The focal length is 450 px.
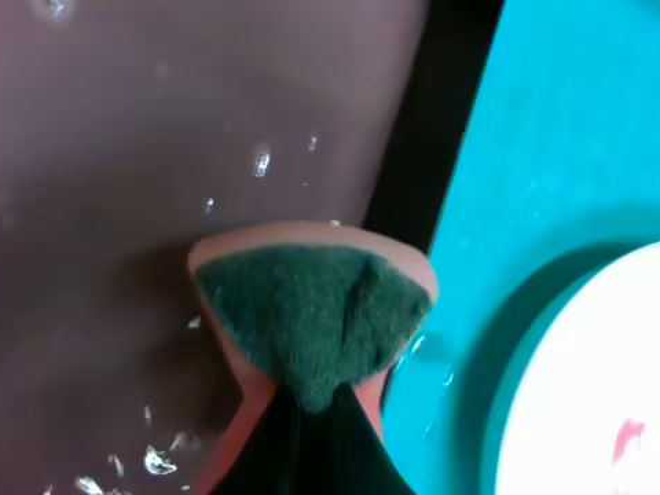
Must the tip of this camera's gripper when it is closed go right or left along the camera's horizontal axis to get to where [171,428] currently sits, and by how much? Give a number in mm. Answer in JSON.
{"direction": "left", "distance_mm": 46}

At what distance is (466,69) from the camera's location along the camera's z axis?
0.153 meters

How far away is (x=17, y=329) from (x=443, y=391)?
14.7 cm

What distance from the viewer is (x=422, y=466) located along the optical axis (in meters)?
0.168

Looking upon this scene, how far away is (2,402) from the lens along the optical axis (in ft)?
0.407

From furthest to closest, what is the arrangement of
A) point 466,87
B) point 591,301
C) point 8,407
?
point 591,301 → point 466,87 → point 8,407

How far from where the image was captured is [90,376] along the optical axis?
13.2cm

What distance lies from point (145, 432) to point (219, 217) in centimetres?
7.2

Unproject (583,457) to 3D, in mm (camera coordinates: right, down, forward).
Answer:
(109, 90, 194)

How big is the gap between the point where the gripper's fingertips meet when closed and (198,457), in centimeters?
6.8

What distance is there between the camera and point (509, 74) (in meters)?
0.190

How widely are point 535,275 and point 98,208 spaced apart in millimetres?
169

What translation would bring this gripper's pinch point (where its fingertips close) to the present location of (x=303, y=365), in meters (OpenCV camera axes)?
(-0.001, -0.011, -0.006)

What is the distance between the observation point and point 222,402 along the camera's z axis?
0.475ft

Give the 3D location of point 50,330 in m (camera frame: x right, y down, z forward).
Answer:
(-0.084, 0.025, 0.129)

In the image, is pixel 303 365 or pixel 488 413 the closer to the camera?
pixel 303 365

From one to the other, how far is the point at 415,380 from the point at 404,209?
66 mm

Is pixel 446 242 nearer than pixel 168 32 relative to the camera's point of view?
No

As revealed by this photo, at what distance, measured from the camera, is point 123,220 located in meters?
0.137

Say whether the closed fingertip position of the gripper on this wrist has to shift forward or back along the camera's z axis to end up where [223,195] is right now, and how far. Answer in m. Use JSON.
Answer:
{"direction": "forward", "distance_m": 0.053}

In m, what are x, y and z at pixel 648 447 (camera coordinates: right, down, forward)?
(0.145, 0.091, 0.207)

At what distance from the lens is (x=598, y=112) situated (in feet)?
0.676

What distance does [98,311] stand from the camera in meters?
0.134

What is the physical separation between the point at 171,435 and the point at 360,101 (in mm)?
133

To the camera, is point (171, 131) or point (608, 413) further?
point (608, 413)

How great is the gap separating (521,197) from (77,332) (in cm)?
17.3

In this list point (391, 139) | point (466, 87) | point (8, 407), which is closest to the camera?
point (8, 407)
